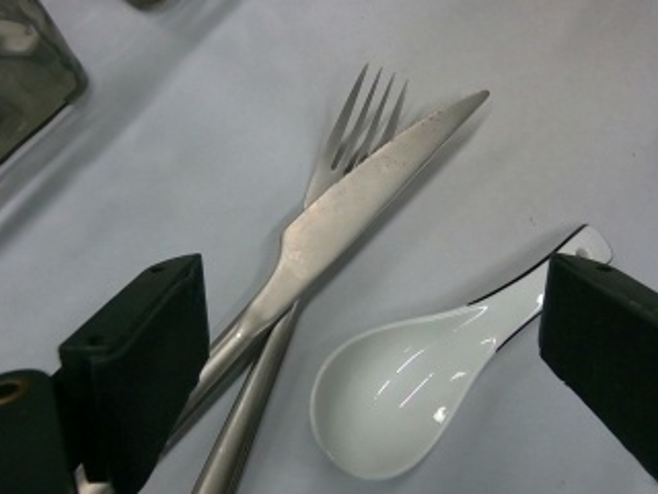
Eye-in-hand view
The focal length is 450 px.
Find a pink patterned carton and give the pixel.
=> No pink patterned carton visible
Along the viewing direction, how far away is the white ceramic spoon @ <418, 379>? I need it in cm. Just the number.
=> 14.5
Give the pixel coordinates of the steel knife.
=> <356, 206>
Please report the distance between the lens and point <465, 334>. I need it in cm. Just the number.
=> 15.2
